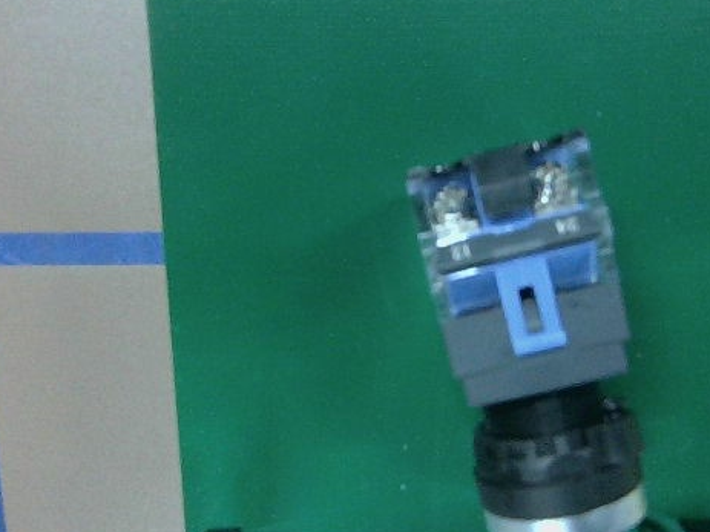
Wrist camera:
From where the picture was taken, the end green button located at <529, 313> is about 0.123 m away.
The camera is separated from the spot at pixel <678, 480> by 0.143 m.
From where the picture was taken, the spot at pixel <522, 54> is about 0.136 m away.
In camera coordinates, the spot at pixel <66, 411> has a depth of 0.230 m.
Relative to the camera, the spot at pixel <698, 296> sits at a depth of 0.138 m.
